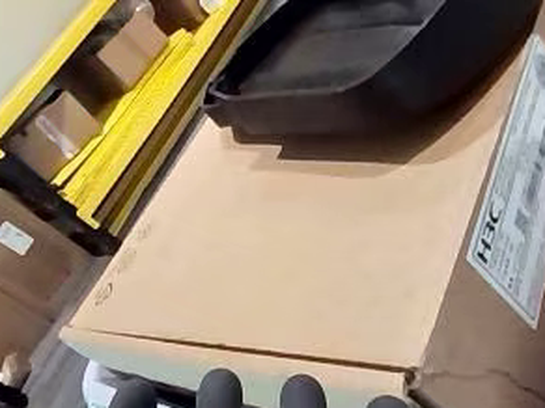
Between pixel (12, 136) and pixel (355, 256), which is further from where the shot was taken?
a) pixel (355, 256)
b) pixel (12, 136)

b

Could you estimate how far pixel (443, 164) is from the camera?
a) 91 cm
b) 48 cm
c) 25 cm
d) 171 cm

c

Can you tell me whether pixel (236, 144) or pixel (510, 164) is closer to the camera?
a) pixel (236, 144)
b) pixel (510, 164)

b

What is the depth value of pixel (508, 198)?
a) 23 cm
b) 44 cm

a

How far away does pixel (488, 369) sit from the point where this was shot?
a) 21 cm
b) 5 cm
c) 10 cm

a

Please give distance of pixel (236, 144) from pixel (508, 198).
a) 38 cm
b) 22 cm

b

